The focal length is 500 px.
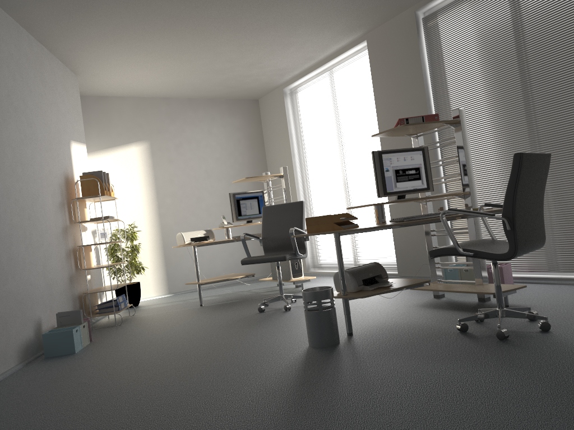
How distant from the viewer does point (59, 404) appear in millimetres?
2728

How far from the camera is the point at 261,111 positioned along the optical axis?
8.41 metres

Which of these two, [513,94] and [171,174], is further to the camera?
[171,174]

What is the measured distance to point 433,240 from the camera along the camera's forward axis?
438 cm

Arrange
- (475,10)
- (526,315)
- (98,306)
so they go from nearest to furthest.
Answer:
(526,315)
(475,10)
(98,306)

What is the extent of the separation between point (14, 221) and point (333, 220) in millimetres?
2588

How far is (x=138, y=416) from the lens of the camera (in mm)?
2377

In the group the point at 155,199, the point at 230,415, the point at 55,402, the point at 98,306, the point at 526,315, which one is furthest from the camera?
the point at 155,199

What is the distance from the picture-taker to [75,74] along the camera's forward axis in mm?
6128

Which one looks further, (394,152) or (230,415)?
(394,152)

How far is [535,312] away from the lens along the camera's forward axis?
320cm

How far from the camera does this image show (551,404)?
1909mm

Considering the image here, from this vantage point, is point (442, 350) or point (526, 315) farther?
point (526, 315)

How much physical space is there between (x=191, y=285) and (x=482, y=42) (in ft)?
16.9

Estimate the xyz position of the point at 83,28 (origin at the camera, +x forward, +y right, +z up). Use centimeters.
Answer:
(489, -200, 183)

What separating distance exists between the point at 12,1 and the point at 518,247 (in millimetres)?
4368

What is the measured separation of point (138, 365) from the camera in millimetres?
3360

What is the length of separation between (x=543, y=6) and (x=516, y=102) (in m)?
0.82

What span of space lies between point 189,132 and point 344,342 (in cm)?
533

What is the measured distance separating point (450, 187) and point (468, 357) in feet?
9.76

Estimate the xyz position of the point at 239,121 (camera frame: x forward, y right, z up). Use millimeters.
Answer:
(8223, -793, 1553)

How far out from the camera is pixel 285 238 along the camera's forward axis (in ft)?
16.9

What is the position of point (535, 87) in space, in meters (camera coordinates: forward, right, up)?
(4.38, 2.19, 1.13)
